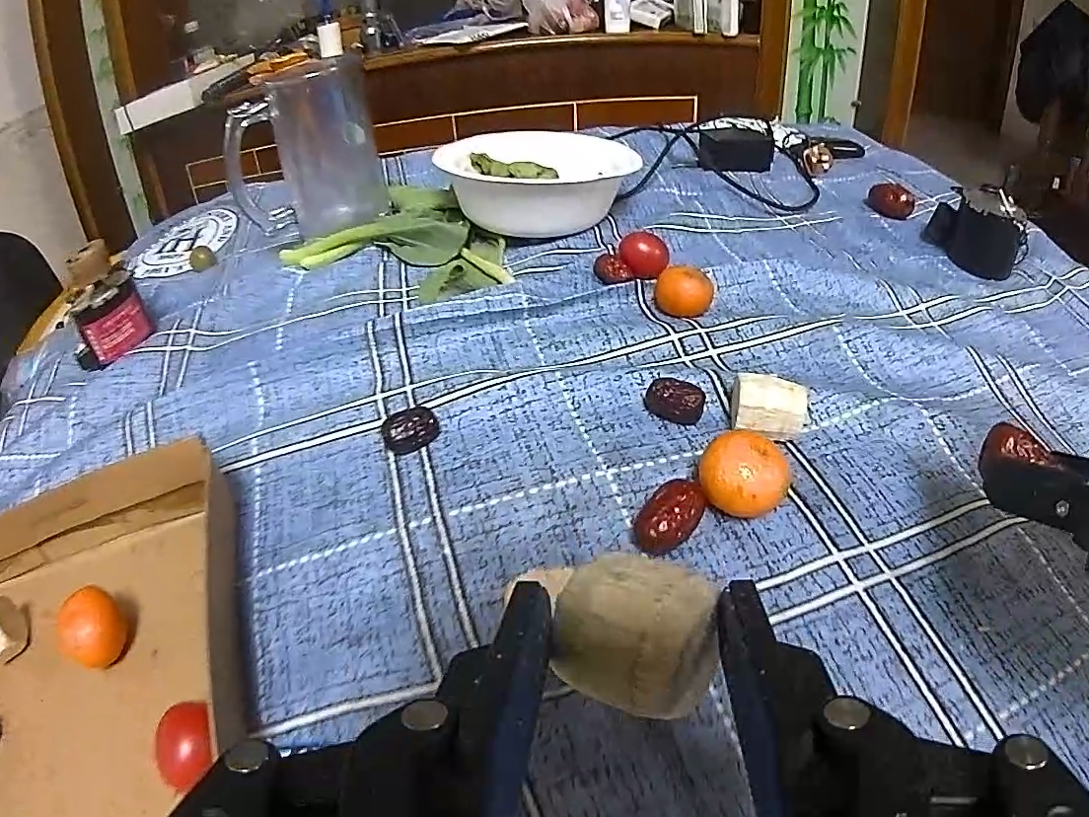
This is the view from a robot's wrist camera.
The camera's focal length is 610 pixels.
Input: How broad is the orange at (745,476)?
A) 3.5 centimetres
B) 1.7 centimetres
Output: A
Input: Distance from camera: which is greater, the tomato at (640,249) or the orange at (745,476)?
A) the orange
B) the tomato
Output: B
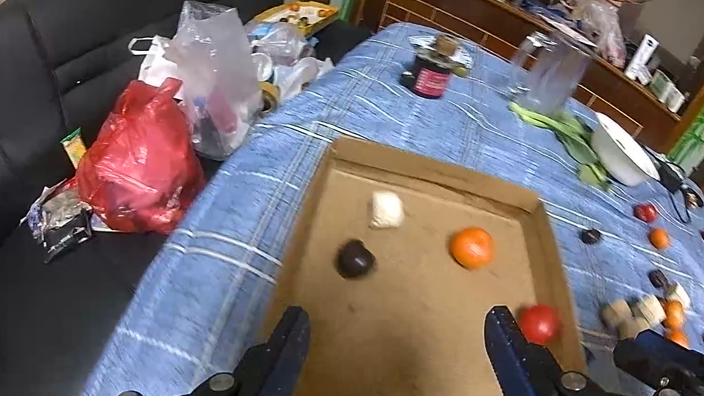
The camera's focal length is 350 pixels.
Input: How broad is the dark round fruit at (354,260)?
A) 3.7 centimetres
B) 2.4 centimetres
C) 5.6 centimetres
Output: B
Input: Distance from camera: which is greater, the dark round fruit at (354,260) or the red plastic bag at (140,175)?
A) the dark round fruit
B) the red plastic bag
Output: B
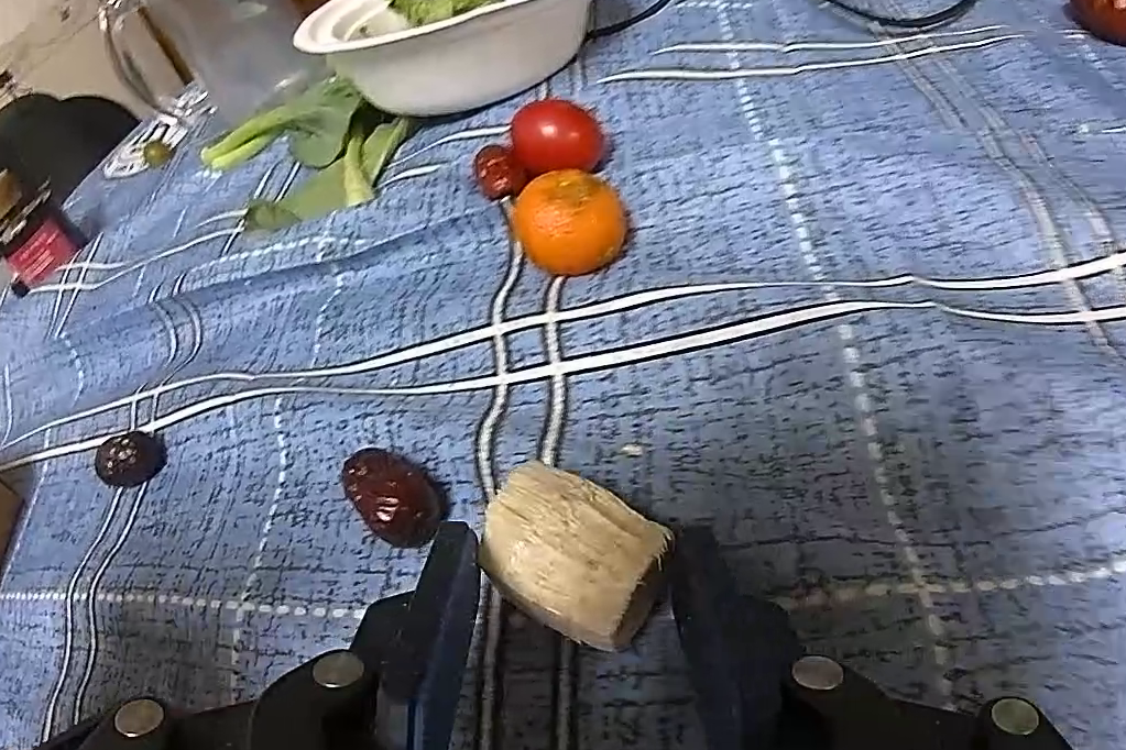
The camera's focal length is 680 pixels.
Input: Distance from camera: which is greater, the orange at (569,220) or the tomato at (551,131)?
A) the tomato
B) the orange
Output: A
